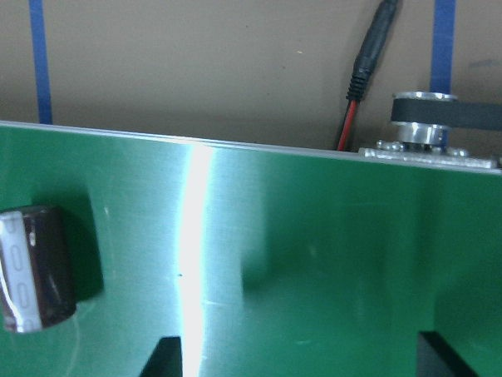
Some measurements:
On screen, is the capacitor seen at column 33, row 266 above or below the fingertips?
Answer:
Above.
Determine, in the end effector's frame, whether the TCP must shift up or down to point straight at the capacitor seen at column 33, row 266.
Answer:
Up.
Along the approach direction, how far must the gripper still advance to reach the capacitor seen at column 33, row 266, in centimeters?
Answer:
Approximately 1.7 cm.
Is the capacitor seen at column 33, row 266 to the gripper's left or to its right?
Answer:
Left.
